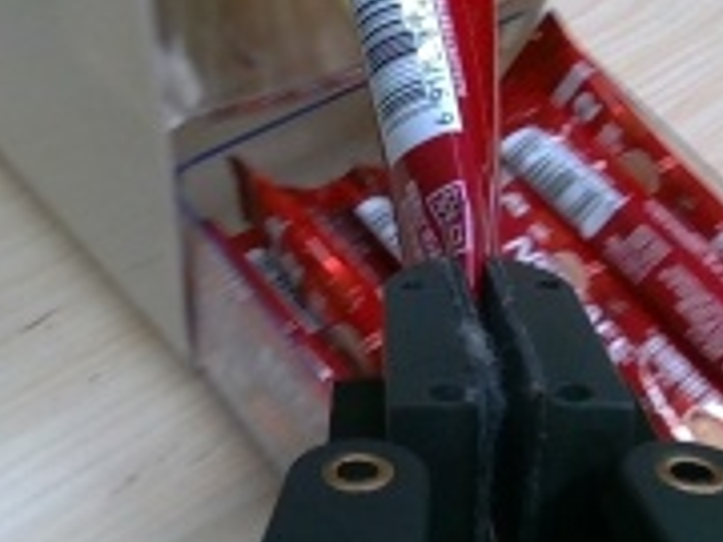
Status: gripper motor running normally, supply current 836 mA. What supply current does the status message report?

The reported supply current is 836 mA.

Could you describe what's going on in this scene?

A gripper is holding a slim packet with a barcode on it. Behind it, more shiny packets lie in a see-through container on a light wood-grain surface.

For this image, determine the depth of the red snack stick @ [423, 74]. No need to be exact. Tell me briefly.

Around 11cm.

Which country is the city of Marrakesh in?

Marrakesh is in Morocco.

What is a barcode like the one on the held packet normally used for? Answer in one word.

Scanning

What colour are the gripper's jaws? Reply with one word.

Black

